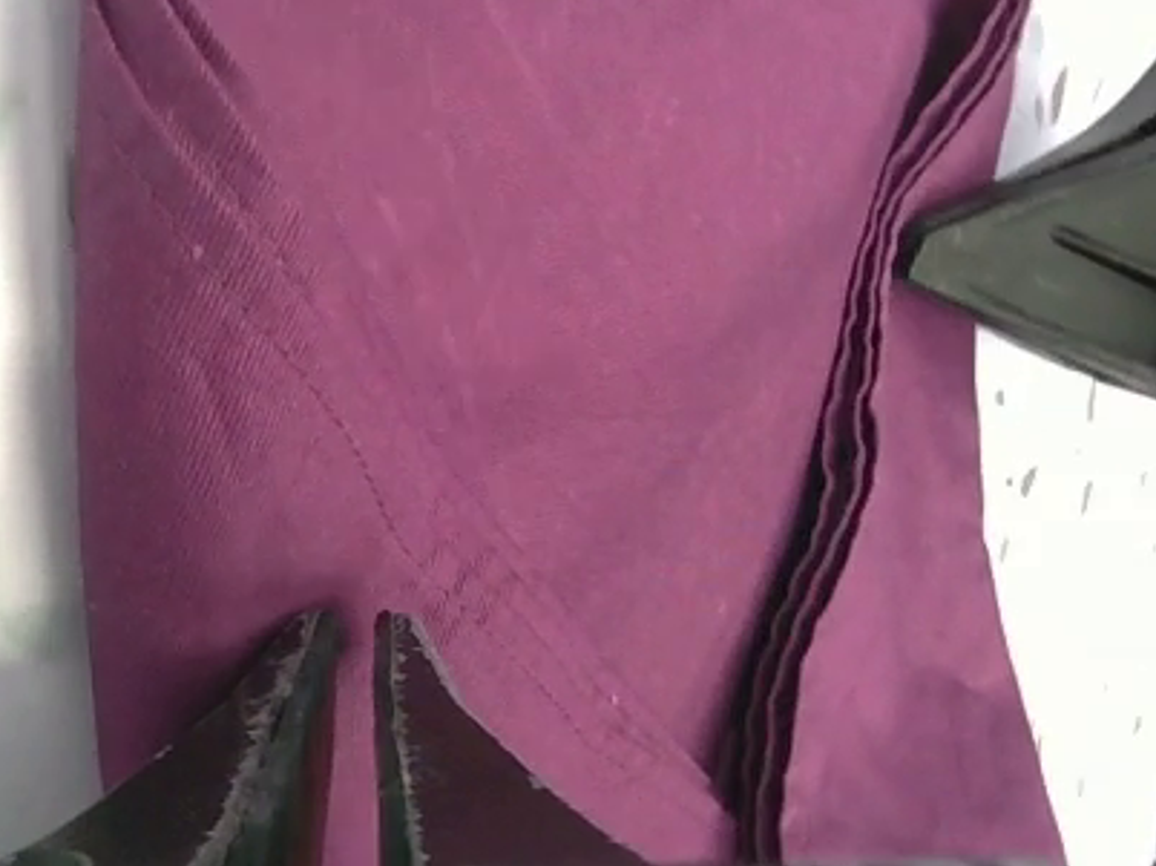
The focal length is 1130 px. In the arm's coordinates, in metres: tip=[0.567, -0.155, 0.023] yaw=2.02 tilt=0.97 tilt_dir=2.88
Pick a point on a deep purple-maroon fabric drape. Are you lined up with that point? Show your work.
Deep purple-maroon fabric drape: at (533, 76)
Where the gripper would land, going straight down: (329, 614)
Offset right in the image ≈ 0.038 m
Offset up in the image ≈ 0.074 m
Image right, in the arm's axes = (cos(yaw), sin(yaw)) = (cos(2.02), sin(2.02)) = (-0.434, 0.901)
Image up, in the arm's axes = (-sin(yaw), cos(yaw)) = (-0.901, -0.434)
Move = offset right × image right + offset up × image up = 0.038 × (-0.434, 0.901) + 0.074 × (-0.901, -0.434) = (-0.083, 0.002) m
Goal = tip + move = (0.567, -0.155) + (-0.083, 0.002) = (0.484, -0.153) m
Length of the move = √((-0.083)² + 0.002²) = 0.083 m
Lined up (within 0.02 m)? 0.083 ≥ 0.02, so no
